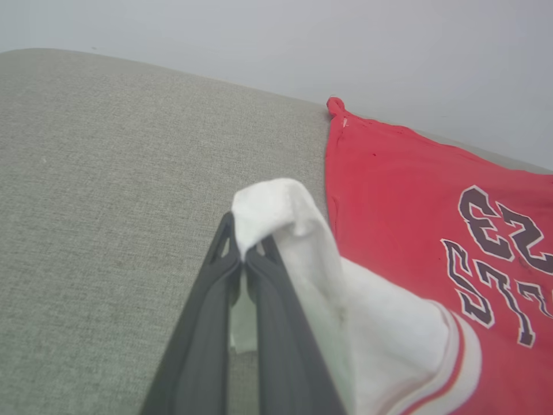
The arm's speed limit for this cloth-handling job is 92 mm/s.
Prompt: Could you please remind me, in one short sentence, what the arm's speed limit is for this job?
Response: The arm's speed limit is 92 mm/s.

Prompt: Point column 133, row 229 and point column 116, row 51: which of them is farther from the lens?
Response: Point column 116, row 51.

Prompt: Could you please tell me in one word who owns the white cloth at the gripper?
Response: Unknown

Prompt: Identify the one closer to the camera: the plain pale wall at column 292, row 46 or point column 507, row 110.
Response: The plain pale wall at column 292, row 46.

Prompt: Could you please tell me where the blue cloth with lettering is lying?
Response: The lettered cloth is red, not blue.

Prompt: Which one is deeper in the image, point column 110, row 321 or point column 128, row 15?
Response: Point column 128, row 15.

Prompt: Which of the two, point column 77, row 262 or point column 57, row 155, is further from the camera?
Response: Point column 57, row 155.

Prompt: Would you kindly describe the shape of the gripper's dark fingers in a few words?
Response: Long, narrow and tapering

